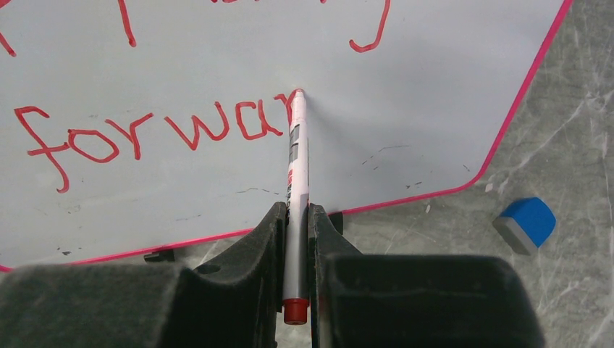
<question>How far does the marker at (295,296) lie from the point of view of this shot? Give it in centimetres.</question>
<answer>Approximately 10.5 centimetres.</answer>
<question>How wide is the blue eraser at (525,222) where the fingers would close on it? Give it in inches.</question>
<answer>About 2.2 inches across.</answer>
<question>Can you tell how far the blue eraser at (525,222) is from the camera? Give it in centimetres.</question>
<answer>Somewhere near 31.6 centimetres.</answer>
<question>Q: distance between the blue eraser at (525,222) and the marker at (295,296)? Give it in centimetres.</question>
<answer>About 30.6 centimetres apart.</answer>
